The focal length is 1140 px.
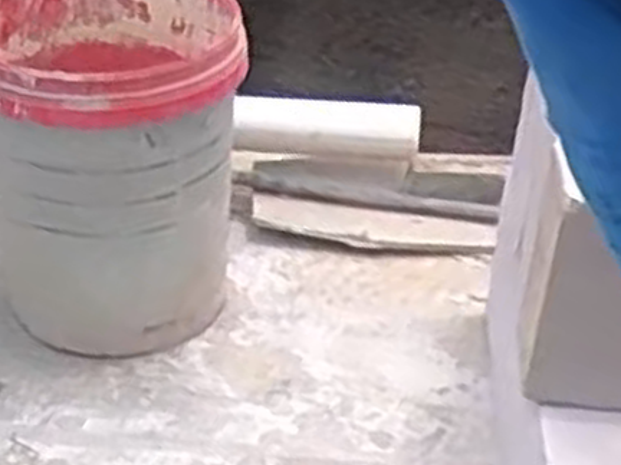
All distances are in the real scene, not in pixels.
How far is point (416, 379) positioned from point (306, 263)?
0.826 ft

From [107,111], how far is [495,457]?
542 millimetres

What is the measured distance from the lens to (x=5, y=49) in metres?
1.28

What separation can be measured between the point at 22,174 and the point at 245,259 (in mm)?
403

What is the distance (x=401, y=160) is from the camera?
156.4 cm

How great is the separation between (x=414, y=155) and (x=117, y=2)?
46.0cm

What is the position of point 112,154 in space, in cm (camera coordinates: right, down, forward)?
(-19.9, -7.9, 113.3)

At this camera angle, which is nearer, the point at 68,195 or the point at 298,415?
the point at 68,195

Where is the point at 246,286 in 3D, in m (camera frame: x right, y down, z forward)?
(-0.082, 0.068, 1.436)

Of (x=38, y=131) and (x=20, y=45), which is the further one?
(x=20, y=45)

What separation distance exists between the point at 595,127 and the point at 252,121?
44.76 inches

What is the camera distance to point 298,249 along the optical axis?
1501mm

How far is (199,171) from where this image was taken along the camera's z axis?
1234 millimetres

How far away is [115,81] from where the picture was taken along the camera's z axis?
1120 mm

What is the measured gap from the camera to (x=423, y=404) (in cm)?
127.6

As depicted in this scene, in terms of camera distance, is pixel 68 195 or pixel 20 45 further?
pixel 20 45

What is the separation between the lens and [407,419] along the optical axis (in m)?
1.25

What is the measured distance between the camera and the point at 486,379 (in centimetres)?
131.1

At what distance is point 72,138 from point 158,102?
0.10 metres

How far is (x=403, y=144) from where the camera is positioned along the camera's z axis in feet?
5.13

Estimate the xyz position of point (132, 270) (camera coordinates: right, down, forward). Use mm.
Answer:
(-190, 41, 1203)
